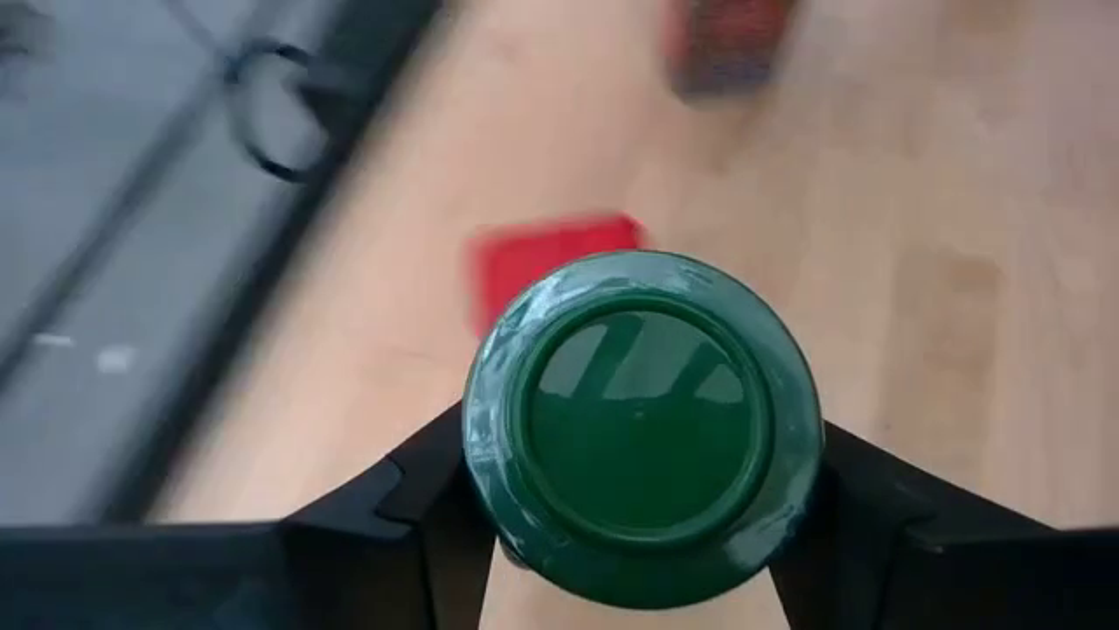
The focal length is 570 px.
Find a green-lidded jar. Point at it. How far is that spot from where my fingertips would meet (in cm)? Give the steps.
Where the fingertips would meet: pixel (616, 419), depth: about 11.0 cm
Green-lidded jar: pixel (642, 427), depth: about 7.4 cm
Ahead = object depth - fingertip depth = 7.4 - 11.0 = -3.6 cm
Right of the fingertips: about 0.0 cm
Down from the fingertips: about -0.5 cm
Straight-line distance = sqrt(ahead^2 + right^2 + down^2) = sqrt((-3.6)^2 + 0.0^2 + (-0.5)^2) = 3.6 cm
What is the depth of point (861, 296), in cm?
27.9
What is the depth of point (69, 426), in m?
1.17
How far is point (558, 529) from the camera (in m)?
0.07
